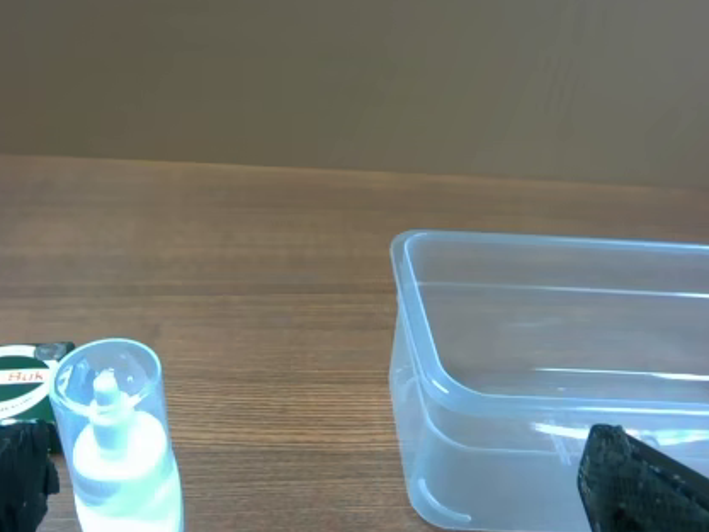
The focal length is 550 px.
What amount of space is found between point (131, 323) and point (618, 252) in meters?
0.31

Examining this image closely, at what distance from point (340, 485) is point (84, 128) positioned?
0.47 metres

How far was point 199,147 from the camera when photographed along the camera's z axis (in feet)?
1.93

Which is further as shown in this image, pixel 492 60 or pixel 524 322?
pixel 492 60

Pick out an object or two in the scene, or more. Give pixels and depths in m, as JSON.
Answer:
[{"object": "table", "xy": [284, 357], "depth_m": 0.358}]

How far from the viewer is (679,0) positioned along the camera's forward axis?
0.56m

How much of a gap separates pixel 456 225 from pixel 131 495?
17.00 inches

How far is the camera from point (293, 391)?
1.097ft

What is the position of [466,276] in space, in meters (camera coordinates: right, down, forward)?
(0.064, 0.006, 0.325)

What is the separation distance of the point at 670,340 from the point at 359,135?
358mm

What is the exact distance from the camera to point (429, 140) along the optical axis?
612mm

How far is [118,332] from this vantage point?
0.36 metres

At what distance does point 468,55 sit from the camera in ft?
1.85

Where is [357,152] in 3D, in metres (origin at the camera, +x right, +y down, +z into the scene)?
(0.003, -0.126, 0.611)

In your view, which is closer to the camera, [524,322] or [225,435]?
[225,435]

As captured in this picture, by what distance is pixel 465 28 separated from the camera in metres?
0.55

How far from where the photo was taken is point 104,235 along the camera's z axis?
1.497ft

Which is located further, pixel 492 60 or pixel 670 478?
pixel 492 60
